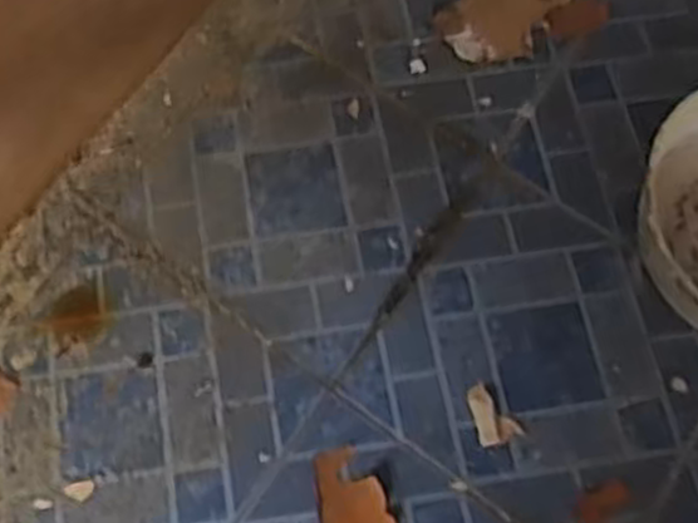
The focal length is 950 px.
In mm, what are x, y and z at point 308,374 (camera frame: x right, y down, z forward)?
(-28, 72, 629)

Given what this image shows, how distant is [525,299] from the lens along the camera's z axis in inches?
25.98

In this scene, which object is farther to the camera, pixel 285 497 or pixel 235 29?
pixel 235 29

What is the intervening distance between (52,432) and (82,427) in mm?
19

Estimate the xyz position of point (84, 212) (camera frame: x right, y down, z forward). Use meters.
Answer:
(-0.185, -0.034, 0.652)

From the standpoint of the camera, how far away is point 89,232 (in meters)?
0.648

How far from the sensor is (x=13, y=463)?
0.595 m

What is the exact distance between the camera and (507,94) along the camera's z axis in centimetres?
70.7

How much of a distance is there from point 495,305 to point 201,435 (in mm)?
212

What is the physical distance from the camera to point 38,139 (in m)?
0.602

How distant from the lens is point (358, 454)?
61.3cm

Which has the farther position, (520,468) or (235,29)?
(235,29)

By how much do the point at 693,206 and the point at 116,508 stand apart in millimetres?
435

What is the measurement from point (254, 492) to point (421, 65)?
32.8 centimetres

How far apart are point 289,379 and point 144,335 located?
3.91 inches

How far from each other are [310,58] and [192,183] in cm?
13.4

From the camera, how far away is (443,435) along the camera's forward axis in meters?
0.625

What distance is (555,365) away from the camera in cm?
65.8

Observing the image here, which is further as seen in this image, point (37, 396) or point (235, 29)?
point (235, 29)

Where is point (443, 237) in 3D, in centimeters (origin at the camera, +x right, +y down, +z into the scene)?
(6.4, -1.8, 66.8)

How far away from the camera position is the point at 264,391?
0.622 m
